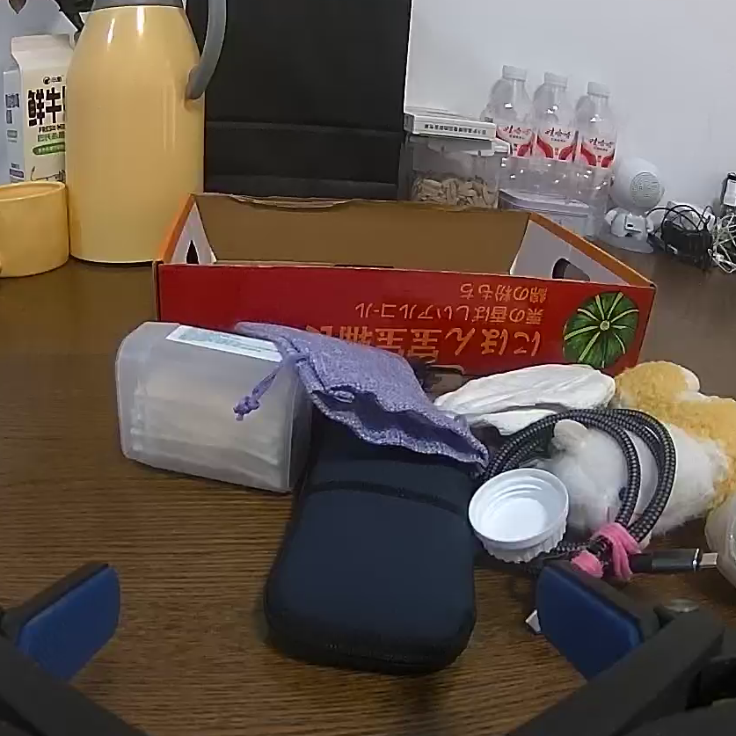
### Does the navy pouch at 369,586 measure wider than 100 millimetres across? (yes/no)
No

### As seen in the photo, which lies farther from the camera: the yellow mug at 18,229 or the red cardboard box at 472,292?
That's the yellow mug.

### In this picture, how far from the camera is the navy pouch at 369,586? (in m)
0.218 metres or so.

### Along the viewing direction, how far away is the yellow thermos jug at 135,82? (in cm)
It's about 52.5 centimetres away.

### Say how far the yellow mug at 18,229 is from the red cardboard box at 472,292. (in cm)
Somewhere around 41.8 centimetres.

